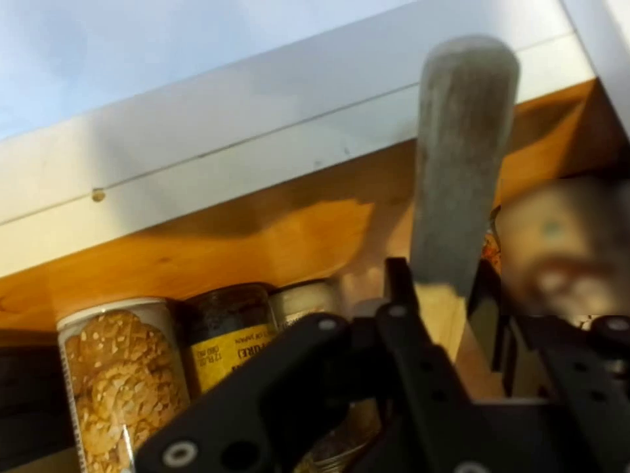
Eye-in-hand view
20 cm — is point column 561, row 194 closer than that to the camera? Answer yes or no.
No
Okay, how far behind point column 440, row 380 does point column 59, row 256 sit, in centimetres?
Roughly 8.3 cm
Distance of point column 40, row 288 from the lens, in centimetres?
Roughly 19.9 cm
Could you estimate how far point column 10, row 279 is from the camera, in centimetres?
Roughly 18.0 cm
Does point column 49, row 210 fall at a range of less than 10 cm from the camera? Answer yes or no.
No
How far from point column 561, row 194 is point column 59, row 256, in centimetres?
Roughly 27.0 cm
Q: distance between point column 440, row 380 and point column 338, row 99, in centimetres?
Roughly 11.1 cm
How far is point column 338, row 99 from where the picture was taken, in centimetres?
Roughly 17.1 cm
